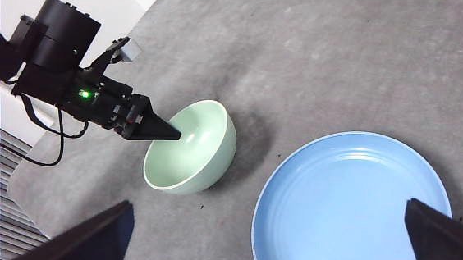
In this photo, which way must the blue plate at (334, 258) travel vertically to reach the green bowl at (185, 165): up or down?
up
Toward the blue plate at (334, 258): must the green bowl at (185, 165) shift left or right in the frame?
right
